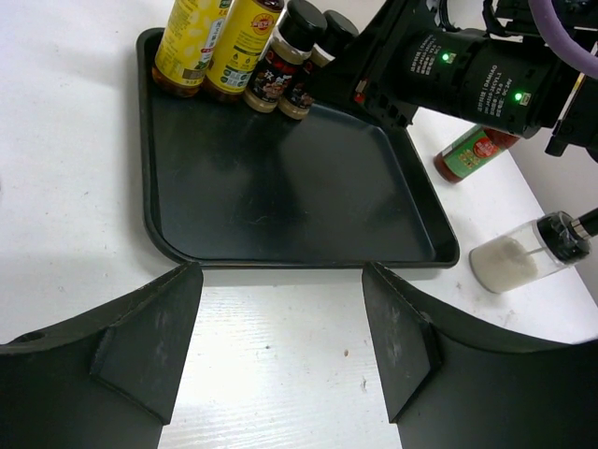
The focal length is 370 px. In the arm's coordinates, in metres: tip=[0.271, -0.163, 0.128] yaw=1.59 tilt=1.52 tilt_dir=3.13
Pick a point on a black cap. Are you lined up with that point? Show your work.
Black cap: at (341, 33)
Where the gripper would land, going straight down: (188, 349)
Gap right in the image ~ 0.056 m
Gap up in the image ~ 0.263 m
Image right, in the arm's axes = (cos(yaw), sin(yaw)) = (cos(1.59), sin(1.59)) = (-0.019, 1.000)
Image up, in the arm's axes = (-sin(yaw), cos(yaw)) = (-1.000, -0.019)
Move = gap right * image right + gap up * image up = 0.056 * (-0.019, 1.000) + 0.263 * (-1.000, -0.019) = (-0.264, 0.051) m
Goal = tip + move = (0.271, -0.163) + (-0.264, 0.051) = (0.007, -0.112) m
Length of the move = sqrt((-0.264)**2 + 0.051**2) = 0.269 m
Lined up (within 0.02 m)? 0.269 >= 0.02, so no
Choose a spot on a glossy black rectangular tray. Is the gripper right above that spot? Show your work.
Glossy black rectangular tray: at (248, 187)
Where the gripper would land, going straight down: (188, 349)
Gap right in the image ~ 0.026 m
Gap up in the image ~ 0.147 m
Image right, in the arm's axes = (cos(yaw), sin(yaw)) = (cos(1.59), sin(1.59)) = (-0.019, 1.000)
Image up, in the arm's axes = (-sin(yaw), cos(yaw)) = (-1.000, -0.019)
Move = gap right * image right + gap up * image up = 0.026 * (-0.019, 1.000) + 0.147 * (-1.000, -0.019) = (-0.147, 0.023) m
Goal = tip + move = (0.271, -0.163) + (-0.147, 0.023) = (0.124, -0.140) m
Length of the move = sqrt((-0.147)**2 + 0.023**2) = 0.149 m
Lined up (within 0.02 m)? 0.149 >= 0.02, so no
